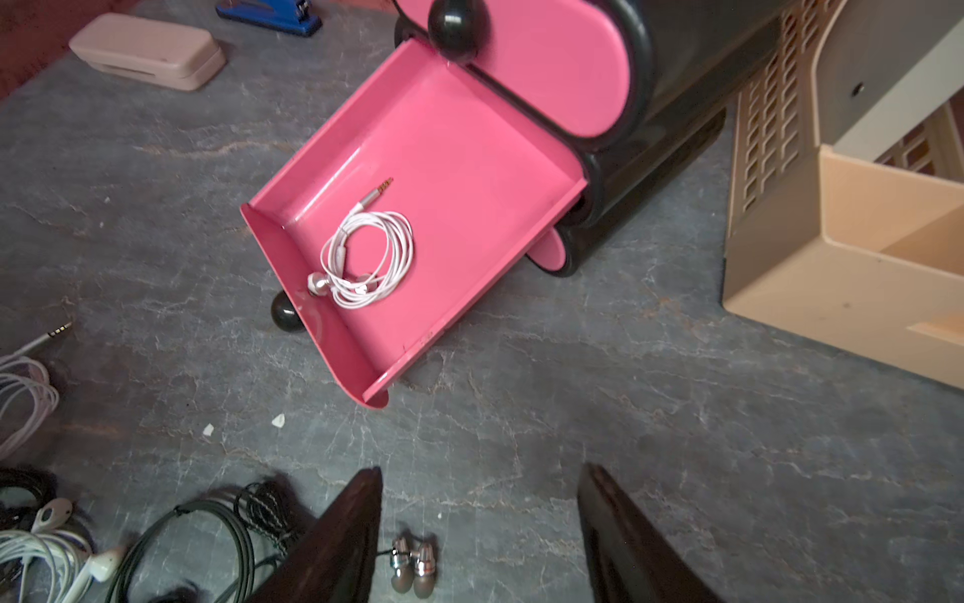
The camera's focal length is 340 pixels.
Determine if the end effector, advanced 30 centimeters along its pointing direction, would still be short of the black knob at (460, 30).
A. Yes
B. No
B. No
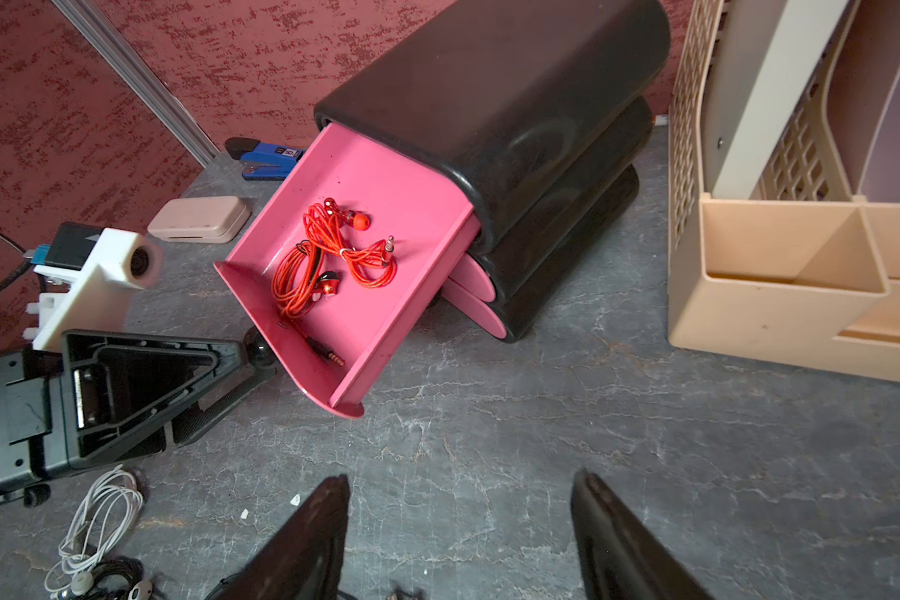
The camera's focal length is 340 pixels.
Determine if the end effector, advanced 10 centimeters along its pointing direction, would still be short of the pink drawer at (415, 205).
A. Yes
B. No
A. Yes
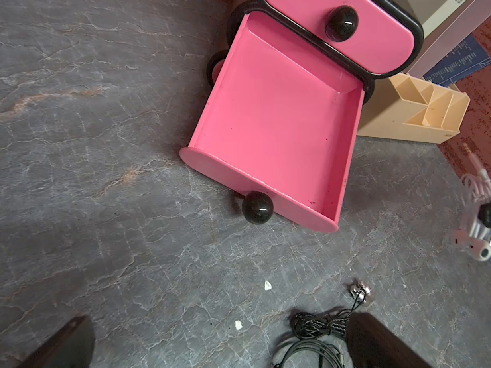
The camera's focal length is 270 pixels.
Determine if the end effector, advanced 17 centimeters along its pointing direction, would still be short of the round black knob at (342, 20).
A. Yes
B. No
A. Yes
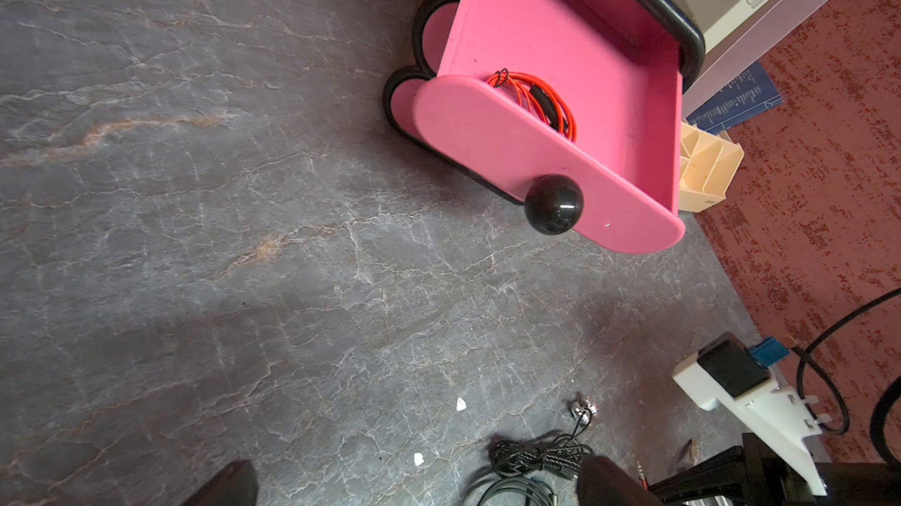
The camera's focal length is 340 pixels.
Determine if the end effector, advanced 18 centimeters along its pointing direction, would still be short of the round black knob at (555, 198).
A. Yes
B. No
B. No
